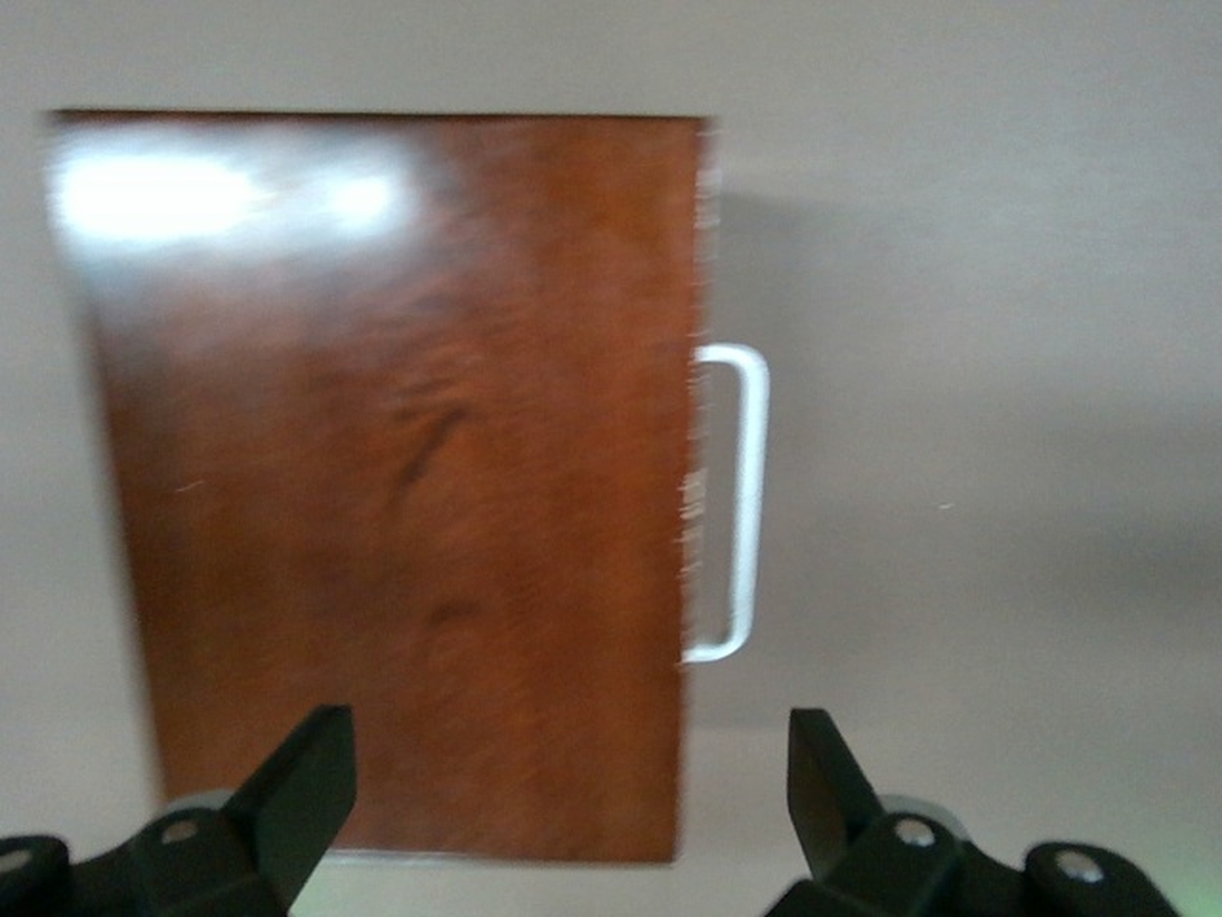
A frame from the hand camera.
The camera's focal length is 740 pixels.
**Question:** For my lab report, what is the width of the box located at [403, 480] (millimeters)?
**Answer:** Roughly 252 millimeters.

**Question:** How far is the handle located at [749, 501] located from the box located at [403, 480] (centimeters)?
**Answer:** Roughly 29.1 centimeters.

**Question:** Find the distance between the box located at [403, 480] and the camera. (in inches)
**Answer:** Roughly 12.4 inches.

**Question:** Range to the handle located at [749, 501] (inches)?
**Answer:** Roughly 21.2 inches.

